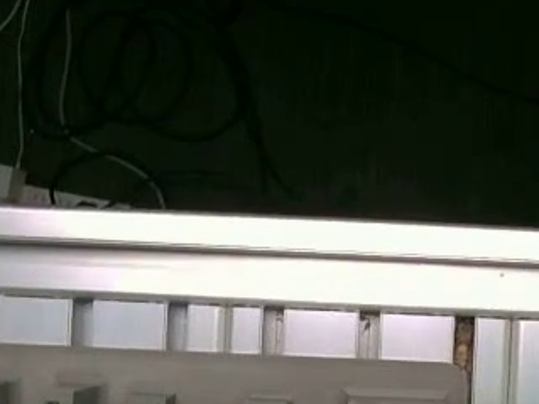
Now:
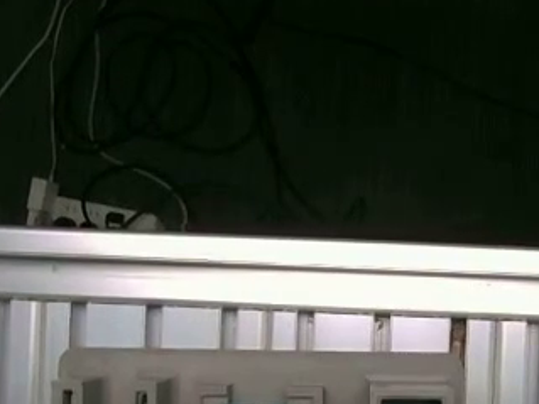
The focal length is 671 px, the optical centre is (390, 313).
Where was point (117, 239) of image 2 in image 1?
[41, 216]
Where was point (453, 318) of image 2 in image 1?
[458, 316]
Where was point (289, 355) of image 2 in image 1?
[249, 360]
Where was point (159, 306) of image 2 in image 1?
[90, 300]
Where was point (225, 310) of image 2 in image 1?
[172, 305]
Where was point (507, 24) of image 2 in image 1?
[506, 5]
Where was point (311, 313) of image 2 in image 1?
[281, 309]
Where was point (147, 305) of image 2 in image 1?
[75, 298]
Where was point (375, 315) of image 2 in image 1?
[361, 312]
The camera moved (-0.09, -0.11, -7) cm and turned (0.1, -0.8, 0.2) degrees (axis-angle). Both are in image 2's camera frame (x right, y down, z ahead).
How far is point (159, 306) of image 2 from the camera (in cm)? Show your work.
Same point in image 1: (90, 300)
Lens distortion: small
Without the rotation = (90, 300) rotated by (-0.1, 0.8, -0.2) degrees = (101, 302)
Disparity in x = 101 - 159 = -58 px
Pixels from centre = 101 - 390 = -289 px
Depth = (focal length * move right - pixels from centre * move ahead) / disparity = (671 * (-0.09) - (-289) * (-7)) / (-58) = (-60.39 - 2023) / (-58) = -2083.39 / (-58) = 35.9 cm
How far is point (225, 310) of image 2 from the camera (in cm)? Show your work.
Same point in image 1: (172, 305)
Lens distortion: small
Without the rotation = (172, 305) rotated by (-0.1, 0.8, -0.2) degrees = (182, 307)
Disparity in x = 182 - 225 = -43 px
Pixels from centre = 182 - 390 = -208 px
Depth = (focal length * move right - pixels from centre * move ahead) / disparity = (671 * (-0.09) - (-208) * (-7)) / (-43) = (-60.39 - 1456) / (-43) = -1516.39 / (-43) = 35.3 cm
